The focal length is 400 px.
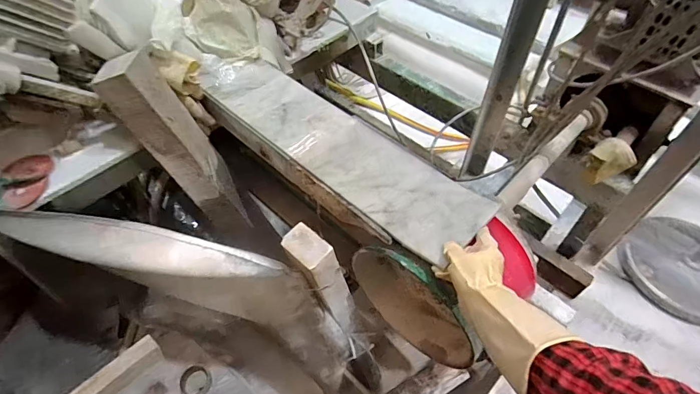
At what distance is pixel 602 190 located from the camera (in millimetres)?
1051

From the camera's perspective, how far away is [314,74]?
1.760 m

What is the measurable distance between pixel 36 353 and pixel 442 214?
4.680 ft

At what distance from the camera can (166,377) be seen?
1.166 meters

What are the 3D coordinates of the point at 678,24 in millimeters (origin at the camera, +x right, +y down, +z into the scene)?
(633, -332, 771)

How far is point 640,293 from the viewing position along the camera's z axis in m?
1.334

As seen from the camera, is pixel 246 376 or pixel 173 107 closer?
pixel 173 107

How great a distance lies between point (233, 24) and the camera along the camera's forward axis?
0.878 meters

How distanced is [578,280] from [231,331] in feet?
3.123

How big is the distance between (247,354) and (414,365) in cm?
51.5

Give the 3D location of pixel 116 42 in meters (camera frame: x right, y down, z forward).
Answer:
(-0.425, -0.281, 0.728)

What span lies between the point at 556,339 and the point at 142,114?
2.375ft

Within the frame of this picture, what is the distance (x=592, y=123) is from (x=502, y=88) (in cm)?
24.1

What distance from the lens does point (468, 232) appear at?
59.6cm

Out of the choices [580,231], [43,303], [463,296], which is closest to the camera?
[463,296]

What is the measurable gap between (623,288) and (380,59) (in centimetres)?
112.4

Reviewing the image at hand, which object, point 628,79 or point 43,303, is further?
point 43,303

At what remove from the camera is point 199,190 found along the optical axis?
87.0 centimetres

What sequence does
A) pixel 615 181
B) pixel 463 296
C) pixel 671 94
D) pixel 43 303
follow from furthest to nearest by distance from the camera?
pixel 43 303 > pixel 615 181 > pixel 671 94 > pixel 463 296

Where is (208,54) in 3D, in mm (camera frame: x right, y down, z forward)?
(-302, -303, 852)

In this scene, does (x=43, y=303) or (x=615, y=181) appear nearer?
(x=615, y=181)

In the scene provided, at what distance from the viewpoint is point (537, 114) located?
3.535ft

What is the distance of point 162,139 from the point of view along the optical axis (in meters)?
0.770
